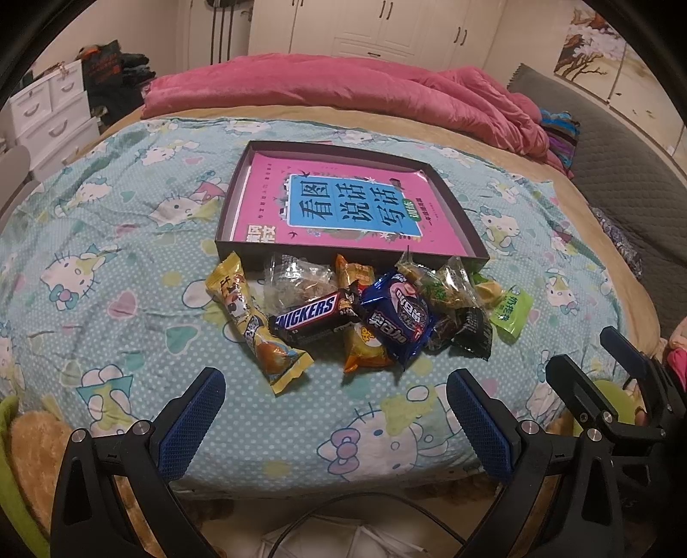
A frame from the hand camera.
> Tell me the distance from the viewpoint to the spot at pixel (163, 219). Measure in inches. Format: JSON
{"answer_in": 10.8}
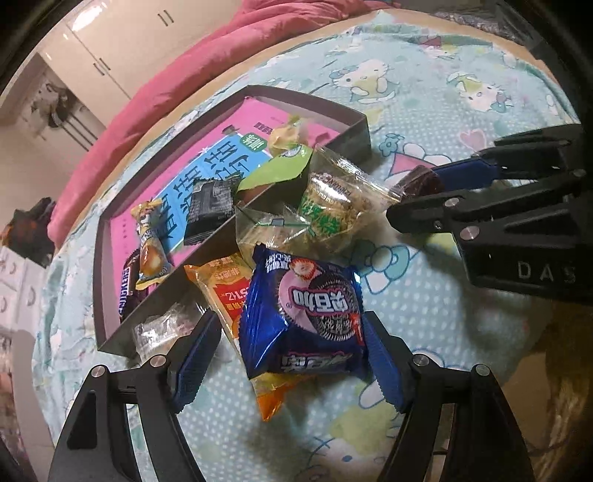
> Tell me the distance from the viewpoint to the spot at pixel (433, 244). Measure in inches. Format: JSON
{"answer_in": 4.7}
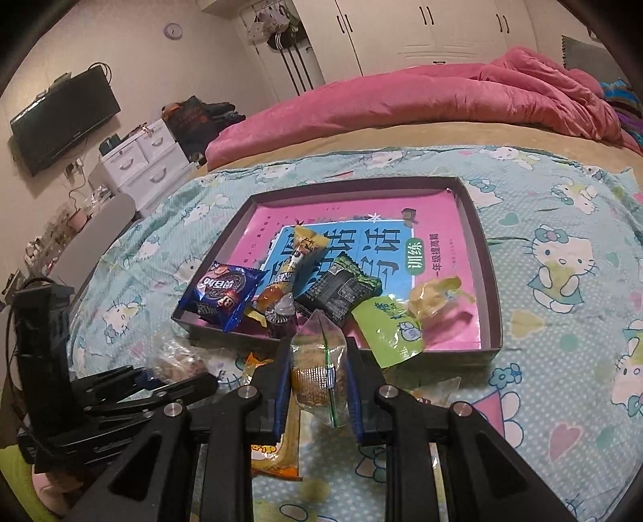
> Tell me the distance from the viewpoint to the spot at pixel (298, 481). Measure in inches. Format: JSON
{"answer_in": 5.3}
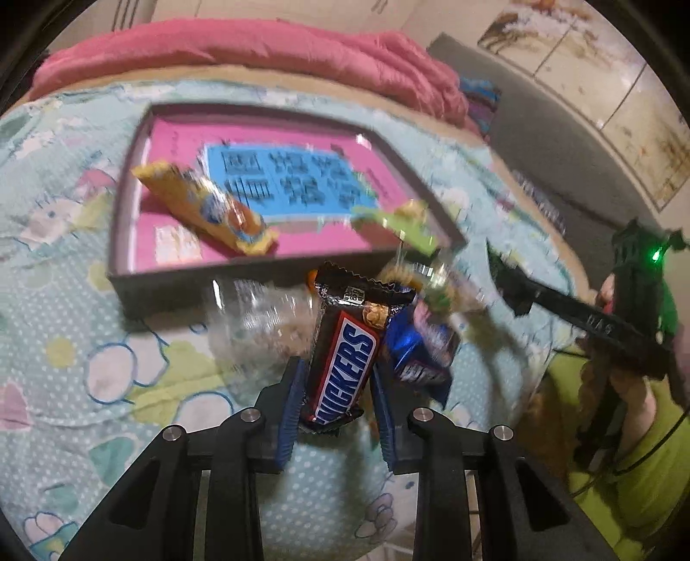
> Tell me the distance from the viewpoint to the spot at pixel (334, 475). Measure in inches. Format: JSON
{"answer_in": 4.9}
